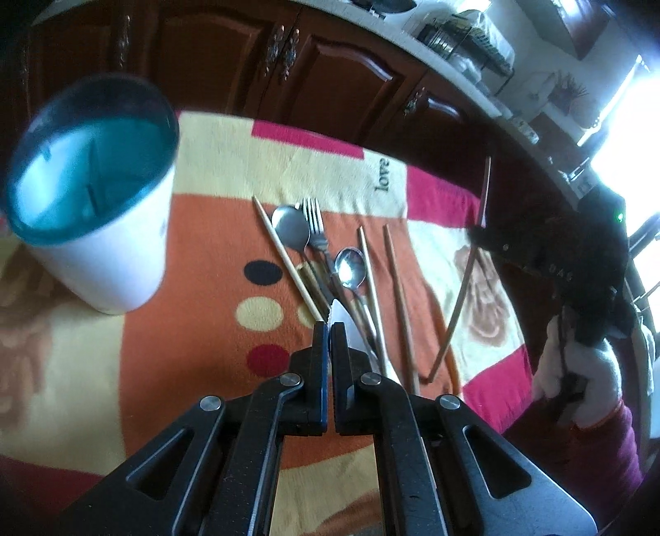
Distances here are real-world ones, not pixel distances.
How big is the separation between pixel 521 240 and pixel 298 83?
642 millimetres

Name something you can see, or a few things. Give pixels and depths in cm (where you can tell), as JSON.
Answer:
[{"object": "white spoon", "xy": [345, 324]}, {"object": "cup", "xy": [107, 256], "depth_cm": 9.2}]

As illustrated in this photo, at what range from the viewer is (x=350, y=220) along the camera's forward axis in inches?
12.63

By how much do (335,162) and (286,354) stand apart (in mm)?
247

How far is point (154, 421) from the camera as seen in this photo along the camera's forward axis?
125 mm

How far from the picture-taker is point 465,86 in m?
0.561

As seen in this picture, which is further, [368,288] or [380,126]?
[380,126]

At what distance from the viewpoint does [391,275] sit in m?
0.303

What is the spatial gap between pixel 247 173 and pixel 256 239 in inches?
3.33

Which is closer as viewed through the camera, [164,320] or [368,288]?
[164,320]

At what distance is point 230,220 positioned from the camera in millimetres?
244

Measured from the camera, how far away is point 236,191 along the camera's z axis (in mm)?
261

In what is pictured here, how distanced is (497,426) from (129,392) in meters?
0.417

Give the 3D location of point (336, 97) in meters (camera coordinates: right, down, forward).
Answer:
(0.030, -0.483, 0.592)

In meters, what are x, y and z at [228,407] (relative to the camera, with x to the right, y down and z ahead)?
(-0.030, 0.042, 0.067)

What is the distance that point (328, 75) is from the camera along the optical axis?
52.8 centimetres

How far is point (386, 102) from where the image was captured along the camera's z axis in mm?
626
